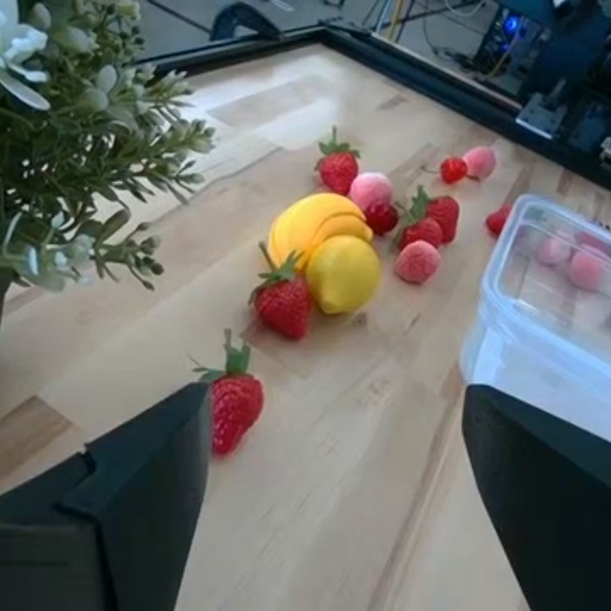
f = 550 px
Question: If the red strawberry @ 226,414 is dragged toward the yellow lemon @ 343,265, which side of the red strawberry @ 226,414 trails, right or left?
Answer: Left.

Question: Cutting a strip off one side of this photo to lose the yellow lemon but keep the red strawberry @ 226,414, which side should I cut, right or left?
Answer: Right.

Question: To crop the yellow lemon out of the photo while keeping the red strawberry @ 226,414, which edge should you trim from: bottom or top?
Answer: Top.

